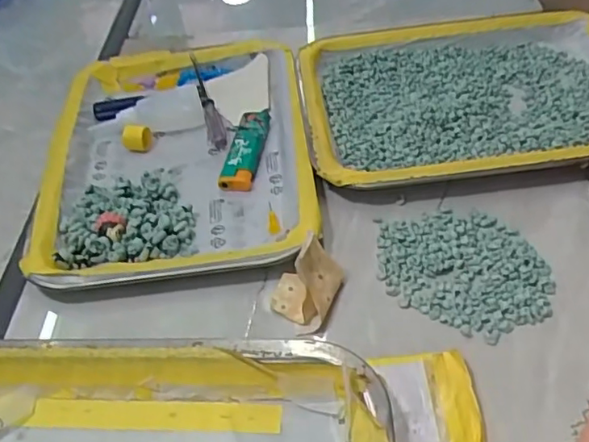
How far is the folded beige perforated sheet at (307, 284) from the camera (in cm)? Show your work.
Edges: (319, 240), (272, 310)
Physical size ≈ 4.9 cm
Apparent size = √((319 - 272)² + (310 - 240)²) = 84 px
Focal length ≈ 600 px
Depth = focal length × physical size / apparent size = 600 × 4.9 / 84 = 35.0 cm
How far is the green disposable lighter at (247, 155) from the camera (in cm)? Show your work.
Edges: (259, 111), (232, 190)
Physical size ≈ 6.2 cm
Apparent size = √((259 - 232)² + (190 - 111)²) = 83 px
Depth = focal length × physical size / apparent size = 600 × 6.2 / 83 = 44.8 cm
